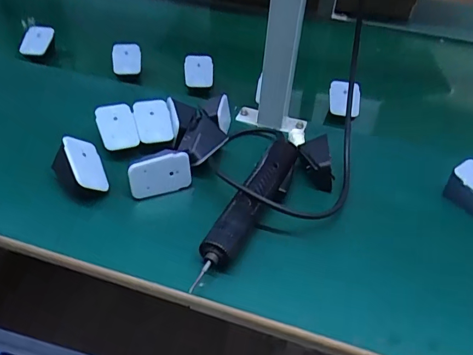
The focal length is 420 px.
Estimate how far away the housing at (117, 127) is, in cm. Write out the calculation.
Opposite edges: (111, 104), (122, 149)
Physical size parallel to the image plane ≈ 6.0 cm
Apparent size = √((122 − 111)² + (149 − 104)²) = 46 px
Depth = focal length × physical size / apparent size = 420 × 6.0 / 46 = 54.8 cm
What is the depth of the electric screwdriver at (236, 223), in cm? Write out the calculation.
Opposite edges: (290, 142), (190, 292)
Physical size parallel to the image plane ≈ 19.3 cm
Apparent size = √((290 − 190)² + (292 − 142)²) = 180 px
Depth = focal length × physical size / apparent size = 420 × 19.3 / 180 = 45.0 cm
